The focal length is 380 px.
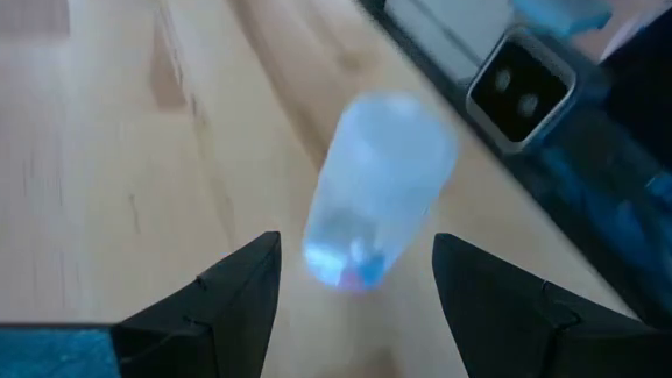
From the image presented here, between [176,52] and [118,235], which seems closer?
[118,235]

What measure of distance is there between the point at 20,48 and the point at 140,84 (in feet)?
0.198

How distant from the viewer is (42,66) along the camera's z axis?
172 millimetres

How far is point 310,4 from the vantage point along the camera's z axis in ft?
0.870

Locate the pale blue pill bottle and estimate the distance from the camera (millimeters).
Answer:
(376, 189), 99 millimeters

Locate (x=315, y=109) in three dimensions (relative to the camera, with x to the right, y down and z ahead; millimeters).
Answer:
(-11, -41, 194)

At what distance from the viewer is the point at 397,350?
126mm

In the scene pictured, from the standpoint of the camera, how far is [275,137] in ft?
0.576

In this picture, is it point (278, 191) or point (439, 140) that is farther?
point (278, 191)

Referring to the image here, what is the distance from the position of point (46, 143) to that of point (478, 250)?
0.534 ft

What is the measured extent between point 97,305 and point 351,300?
81mm

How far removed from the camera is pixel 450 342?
13.2cm

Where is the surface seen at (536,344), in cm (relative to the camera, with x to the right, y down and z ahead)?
(3.4, 2.7, 6.5)

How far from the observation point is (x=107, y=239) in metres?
0.128

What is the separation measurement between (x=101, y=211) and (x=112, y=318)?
0.041 metres

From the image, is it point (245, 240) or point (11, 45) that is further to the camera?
point (11, 45)

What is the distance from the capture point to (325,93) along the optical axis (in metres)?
0.205

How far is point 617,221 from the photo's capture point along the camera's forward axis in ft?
0.563
